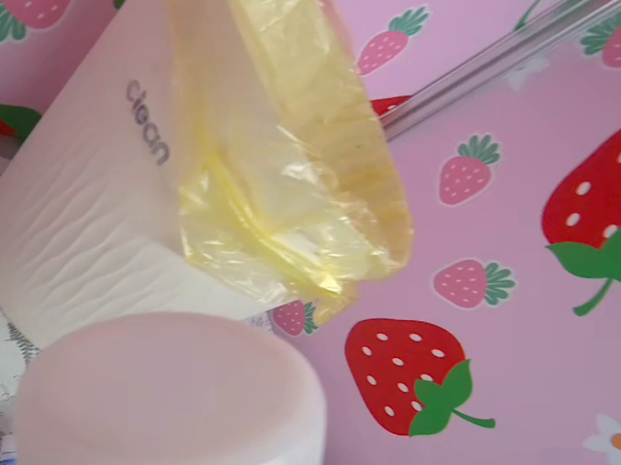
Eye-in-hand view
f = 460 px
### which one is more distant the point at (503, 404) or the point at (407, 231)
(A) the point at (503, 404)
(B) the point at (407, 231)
(A)

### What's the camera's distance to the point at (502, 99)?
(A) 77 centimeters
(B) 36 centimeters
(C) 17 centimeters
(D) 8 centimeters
(A)

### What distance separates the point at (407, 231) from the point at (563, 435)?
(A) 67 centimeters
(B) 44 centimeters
(B)

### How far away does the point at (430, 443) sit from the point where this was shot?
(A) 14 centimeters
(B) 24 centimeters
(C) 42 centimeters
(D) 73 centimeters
(D)

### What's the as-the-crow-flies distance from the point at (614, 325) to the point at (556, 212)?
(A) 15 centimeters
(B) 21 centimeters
(A)

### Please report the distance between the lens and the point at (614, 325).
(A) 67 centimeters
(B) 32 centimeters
(A)

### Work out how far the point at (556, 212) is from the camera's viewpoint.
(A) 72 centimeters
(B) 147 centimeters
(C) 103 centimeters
(A)

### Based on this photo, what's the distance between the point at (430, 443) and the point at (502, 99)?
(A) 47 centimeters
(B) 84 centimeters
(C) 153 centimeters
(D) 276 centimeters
(A)

